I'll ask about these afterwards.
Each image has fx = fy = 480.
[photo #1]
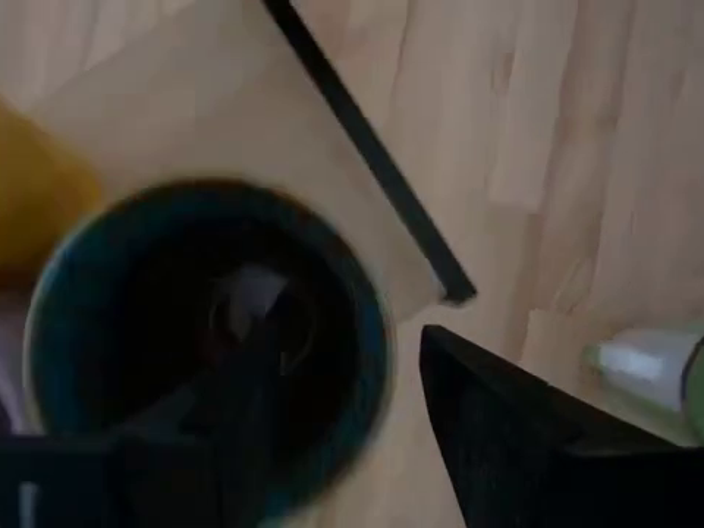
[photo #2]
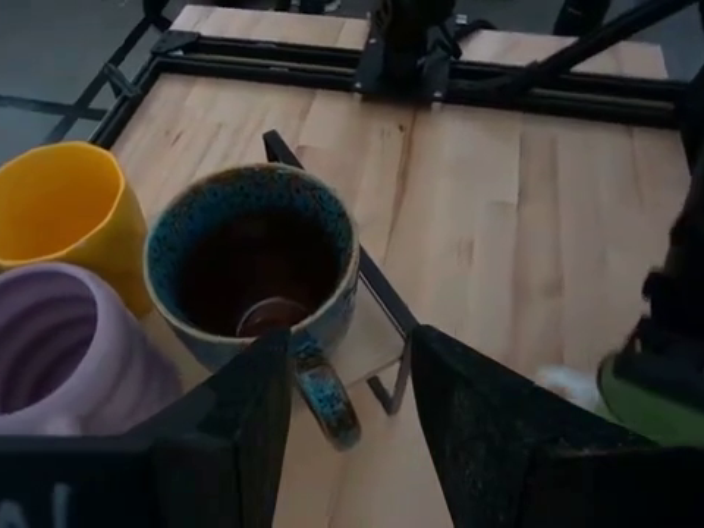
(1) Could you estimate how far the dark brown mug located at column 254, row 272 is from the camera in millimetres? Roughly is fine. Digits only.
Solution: 269
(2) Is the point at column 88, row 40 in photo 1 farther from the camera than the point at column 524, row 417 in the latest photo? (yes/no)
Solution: yes
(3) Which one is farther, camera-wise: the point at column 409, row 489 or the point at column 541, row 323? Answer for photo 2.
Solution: point at column 541, row 323
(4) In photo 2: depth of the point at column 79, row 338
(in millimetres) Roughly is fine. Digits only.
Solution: 243
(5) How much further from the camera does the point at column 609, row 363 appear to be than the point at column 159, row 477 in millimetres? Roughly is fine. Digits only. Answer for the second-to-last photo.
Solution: 280
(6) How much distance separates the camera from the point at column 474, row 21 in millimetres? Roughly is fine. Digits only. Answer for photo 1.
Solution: 402
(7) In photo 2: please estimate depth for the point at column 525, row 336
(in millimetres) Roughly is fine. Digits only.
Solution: 479
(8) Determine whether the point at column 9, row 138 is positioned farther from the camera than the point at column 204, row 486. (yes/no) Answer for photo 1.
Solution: yes
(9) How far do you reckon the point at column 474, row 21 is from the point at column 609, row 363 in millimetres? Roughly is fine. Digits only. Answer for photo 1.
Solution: 286
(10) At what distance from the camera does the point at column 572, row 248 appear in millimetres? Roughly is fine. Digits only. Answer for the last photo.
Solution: 541
